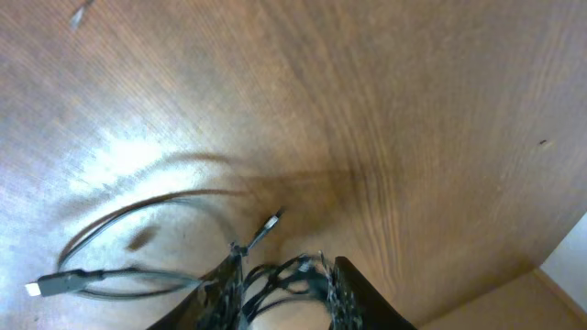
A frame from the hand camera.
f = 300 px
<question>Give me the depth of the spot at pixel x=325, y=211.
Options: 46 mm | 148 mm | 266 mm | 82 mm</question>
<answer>266 mm</answer>
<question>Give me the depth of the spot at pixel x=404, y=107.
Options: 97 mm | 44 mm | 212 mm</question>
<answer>212 mm</answer>
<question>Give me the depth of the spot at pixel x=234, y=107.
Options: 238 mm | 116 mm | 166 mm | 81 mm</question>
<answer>166 mm</answer>
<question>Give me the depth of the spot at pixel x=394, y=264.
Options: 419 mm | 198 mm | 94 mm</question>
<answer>419 mm</answer>
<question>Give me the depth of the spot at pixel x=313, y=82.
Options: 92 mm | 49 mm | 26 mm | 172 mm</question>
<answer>172 mm</answer>
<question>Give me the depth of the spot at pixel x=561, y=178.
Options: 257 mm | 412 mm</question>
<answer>412 mm</answer>
